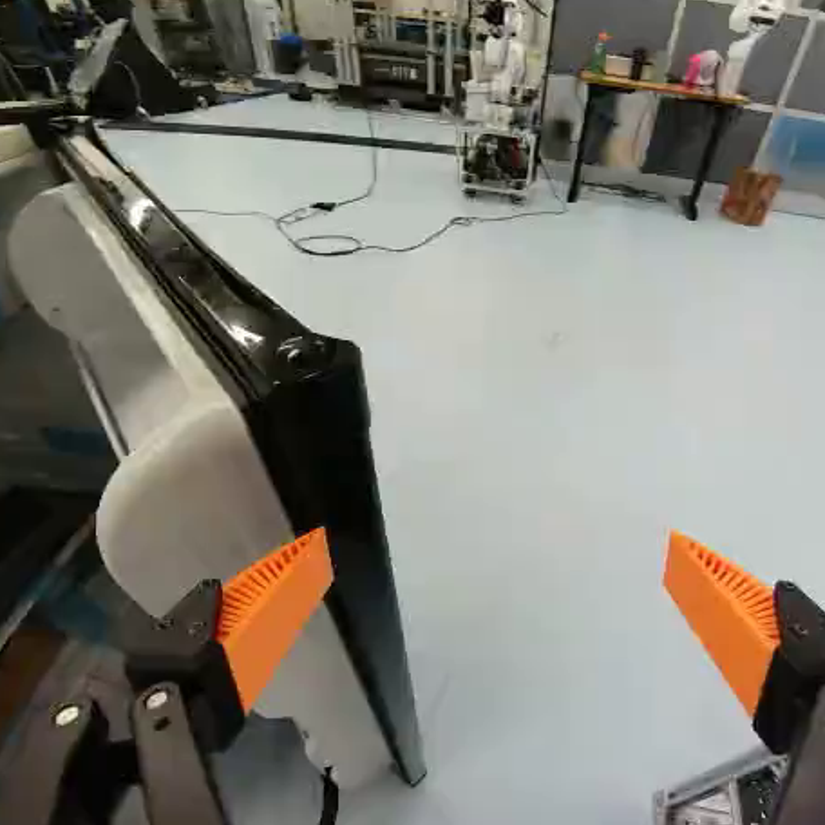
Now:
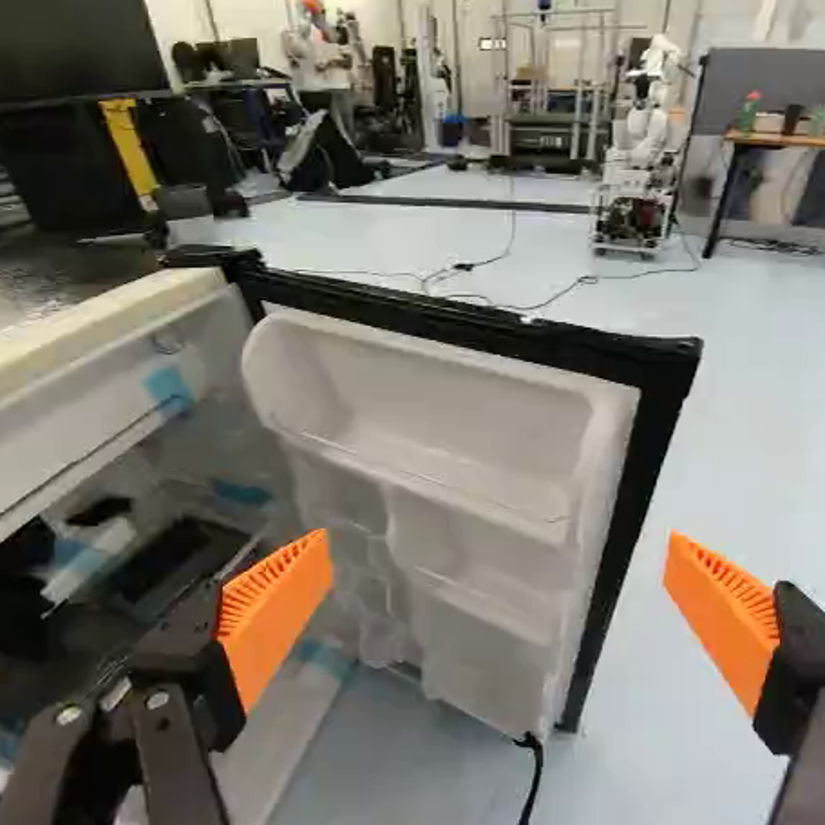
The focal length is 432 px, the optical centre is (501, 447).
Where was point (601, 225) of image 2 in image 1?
[468, 164]
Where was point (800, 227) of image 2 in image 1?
[649, 174]
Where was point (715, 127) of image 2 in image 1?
[570, 67]
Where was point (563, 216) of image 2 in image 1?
[427, 155]
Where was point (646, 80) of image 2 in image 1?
[501, 6]
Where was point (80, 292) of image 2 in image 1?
out of view
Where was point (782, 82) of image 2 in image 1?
[627, 24]
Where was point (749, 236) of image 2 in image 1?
[607, 182]
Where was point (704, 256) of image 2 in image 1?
[569, 200]
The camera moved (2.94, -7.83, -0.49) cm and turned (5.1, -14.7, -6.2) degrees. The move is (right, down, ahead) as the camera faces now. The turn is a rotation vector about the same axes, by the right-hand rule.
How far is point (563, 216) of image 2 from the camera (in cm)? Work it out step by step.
In image 1: (427, 155)
Lens distortion: small
With the camera's turn undone = (427, 155) rotated by (-5.1, 14.7, 6.2) degrees = (568, 208)
Parallax in y = 208 - 216 = -8 px, too small to triangulate
Estimated depth ≈ 415.0 cm
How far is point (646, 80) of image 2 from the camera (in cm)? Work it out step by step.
In image 1: (501, 6)
Lens distortion: too large to triangulate
Estimated depth ≈ 233.2 cm
